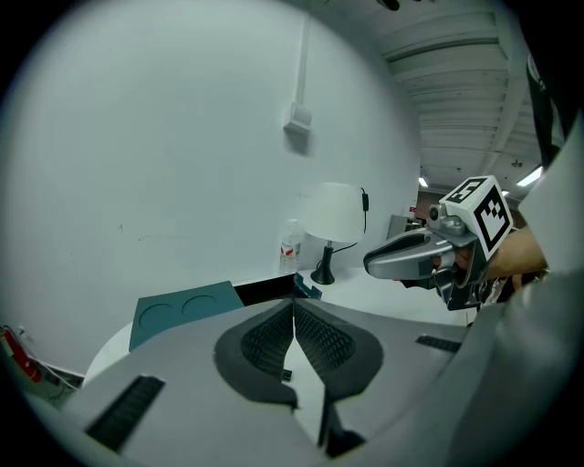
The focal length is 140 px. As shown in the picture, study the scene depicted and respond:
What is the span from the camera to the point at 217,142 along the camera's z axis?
1.029ft

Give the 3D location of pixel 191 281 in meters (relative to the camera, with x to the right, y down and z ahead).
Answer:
(-0.318, 0.153, 0.369)

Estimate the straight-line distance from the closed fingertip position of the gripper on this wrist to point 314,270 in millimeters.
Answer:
507

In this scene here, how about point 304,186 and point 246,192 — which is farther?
point 304,186

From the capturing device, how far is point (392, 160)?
83.0cm

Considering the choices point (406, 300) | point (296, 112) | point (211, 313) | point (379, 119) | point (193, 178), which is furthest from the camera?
point (379, 119)

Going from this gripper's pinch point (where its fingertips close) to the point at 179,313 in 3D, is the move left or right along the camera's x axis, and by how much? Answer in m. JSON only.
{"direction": "left", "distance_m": 0.238}

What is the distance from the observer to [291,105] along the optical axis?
0.343 m

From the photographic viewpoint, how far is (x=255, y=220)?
43.6 centimetres

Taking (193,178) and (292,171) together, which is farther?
(292,171)

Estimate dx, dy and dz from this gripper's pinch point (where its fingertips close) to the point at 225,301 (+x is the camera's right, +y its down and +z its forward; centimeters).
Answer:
(-15.7, 10.2, 16.8)

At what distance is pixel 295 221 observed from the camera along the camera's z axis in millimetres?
463

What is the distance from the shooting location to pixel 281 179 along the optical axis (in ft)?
1.453

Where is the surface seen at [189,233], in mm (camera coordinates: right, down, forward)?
(-291, 2, 341)

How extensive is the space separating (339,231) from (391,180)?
0.863 metres

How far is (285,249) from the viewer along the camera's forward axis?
469 millimetres

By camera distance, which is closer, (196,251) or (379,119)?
(196,251)

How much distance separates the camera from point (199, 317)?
218 millimetres

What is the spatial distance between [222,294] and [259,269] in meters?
0.198

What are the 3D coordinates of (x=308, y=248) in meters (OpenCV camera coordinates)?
(0.075, 0.064, 0.577)

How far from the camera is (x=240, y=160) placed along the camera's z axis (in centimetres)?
36.1

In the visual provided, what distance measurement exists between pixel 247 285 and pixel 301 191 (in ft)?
1.212

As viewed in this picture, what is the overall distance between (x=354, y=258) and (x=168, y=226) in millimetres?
911

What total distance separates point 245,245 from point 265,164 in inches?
10.59

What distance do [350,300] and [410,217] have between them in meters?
1.358

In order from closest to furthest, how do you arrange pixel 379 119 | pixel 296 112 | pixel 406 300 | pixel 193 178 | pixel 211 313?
pixel 211 313 → pixel 193 178 → pixel 296 112 → pixel 406 300 → pixel 379 119

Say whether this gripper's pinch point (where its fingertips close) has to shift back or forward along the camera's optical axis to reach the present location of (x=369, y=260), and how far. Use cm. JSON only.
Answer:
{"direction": "forward", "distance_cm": 5.3}
